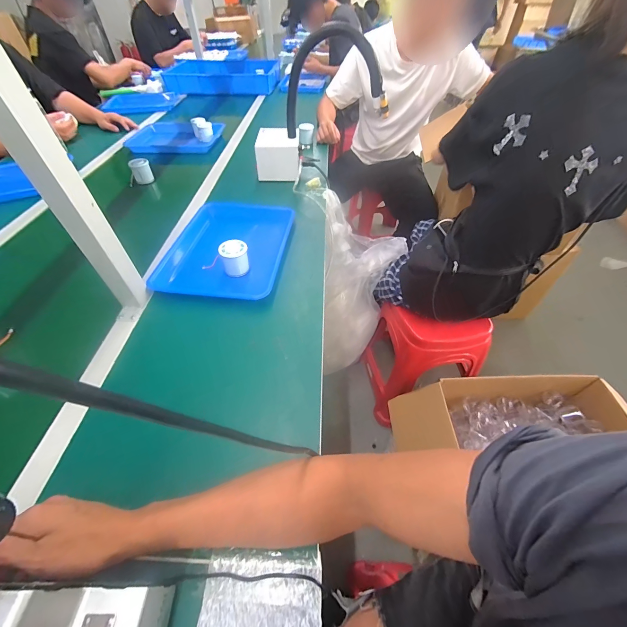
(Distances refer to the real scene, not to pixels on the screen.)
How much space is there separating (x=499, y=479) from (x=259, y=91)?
1.946 metres

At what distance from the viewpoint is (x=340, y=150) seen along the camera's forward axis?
2.180 meters

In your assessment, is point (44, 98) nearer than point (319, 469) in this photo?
No

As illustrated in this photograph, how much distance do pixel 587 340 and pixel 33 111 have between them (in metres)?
2.353

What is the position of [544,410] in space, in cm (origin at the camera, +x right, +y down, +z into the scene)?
(75.4, 31.6, 96.8)

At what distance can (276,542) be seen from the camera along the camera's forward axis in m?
0.310

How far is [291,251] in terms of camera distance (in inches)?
26.91

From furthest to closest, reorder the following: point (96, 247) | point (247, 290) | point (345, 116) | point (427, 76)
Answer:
point (345, 116), point (427, 76), point (247, 290), point (96, 247)

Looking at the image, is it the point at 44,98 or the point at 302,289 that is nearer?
the point at 302,289

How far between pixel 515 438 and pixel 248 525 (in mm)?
271

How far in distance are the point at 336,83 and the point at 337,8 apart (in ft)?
2.851

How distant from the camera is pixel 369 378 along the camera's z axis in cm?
123.0

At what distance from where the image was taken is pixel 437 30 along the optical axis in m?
1.147

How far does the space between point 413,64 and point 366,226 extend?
758 mm

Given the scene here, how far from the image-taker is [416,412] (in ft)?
2.849

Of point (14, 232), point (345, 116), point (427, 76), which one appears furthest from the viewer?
point (345, 116)

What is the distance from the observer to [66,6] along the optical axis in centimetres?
145.6

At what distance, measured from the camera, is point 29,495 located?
0.384 m

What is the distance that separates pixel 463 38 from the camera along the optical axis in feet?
3.851

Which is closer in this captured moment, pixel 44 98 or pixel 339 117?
pixel 44 98

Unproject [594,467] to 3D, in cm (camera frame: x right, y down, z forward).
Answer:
(13.8, 7.6, 14.5)

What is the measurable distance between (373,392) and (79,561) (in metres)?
1.054

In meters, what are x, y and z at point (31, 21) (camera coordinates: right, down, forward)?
(-1.323, -1.369, 1.388)
